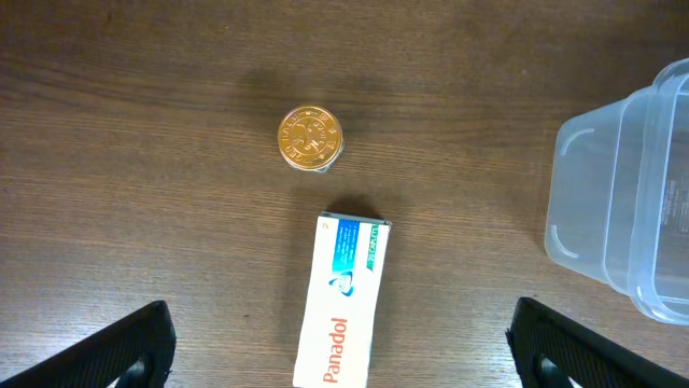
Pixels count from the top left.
Measure the sideways offset of the container seen at (618,206) from the jaws. Approximately 16.3 cm right.
How much lateral travel brings the tool tip in line with the white Panadol box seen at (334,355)? 0.7 cm left, roughly.
The gold-lidded small jar, relative to the gripper: left side or right side? Left for the gold-lidded small jar.
In the wrist camera, up or down from the end effector centerline, how far is the white Panadol box? Go 12.5 cm down.
Is the gripper going to be short of the gold-lidded small jar even after moving 7.7 cm in the direction it points? Yes or no? Yes.
